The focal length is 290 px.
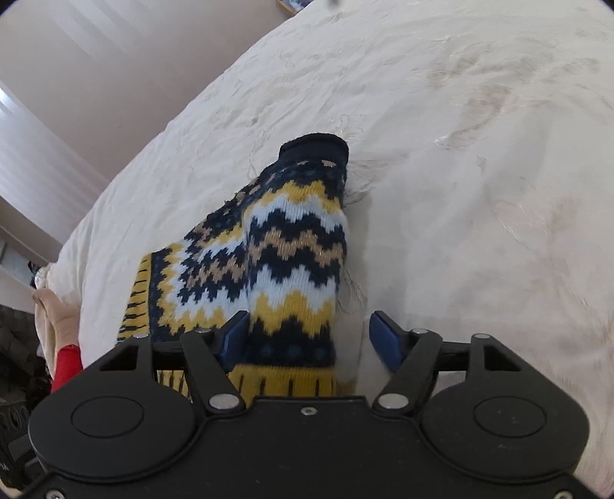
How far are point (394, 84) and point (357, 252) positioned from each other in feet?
0.60

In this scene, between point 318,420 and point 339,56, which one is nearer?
point 318,420

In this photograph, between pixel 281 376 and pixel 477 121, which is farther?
pixel 477 121

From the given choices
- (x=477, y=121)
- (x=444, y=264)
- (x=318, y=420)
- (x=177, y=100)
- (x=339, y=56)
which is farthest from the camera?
(x=177, y=100)

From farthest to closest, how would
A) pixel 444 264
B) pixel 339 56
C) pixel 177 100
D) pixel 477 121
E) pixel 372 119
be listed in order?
pixel 177 100
pixel 339 56
pixel 372 119
pixel 477 121
pixel 444 264

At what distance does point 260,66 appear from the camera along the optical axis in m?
0.49

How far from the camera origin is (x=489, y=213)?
12.6 centimetres

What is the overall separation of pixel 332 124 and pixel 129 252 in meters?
0.35

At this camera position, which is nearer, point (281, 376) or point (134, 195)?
point (281, 376)

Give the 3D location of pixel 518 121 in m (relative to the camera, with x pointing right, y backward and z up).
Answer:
(0.137, -0.138, 0.089)

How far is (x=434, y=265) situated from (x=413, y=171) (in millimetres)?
67

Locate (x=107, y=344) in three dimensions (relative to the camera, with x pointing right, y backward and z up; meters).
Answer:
(-0.279, -0.304, -0.123)

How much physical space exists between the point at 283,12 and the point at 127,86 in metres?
0.86

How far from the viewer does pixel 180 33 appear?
34.99 inches

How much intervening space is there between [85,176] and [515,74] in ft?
4.73

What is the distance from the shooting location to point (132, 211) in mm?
452

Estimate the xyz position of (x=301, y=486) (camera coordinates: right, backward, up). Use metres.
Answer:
(-0.002, -0.035, -0.037)

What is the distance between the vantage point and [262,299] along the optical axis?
0.13m

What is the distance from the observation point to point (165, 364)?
0.08 m

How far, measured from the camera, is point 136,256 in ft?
1.17

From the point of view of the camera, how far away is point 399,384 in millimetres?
63

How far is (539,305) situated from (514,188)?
6.6 cm

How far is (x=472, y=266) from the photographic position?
0.395 ft
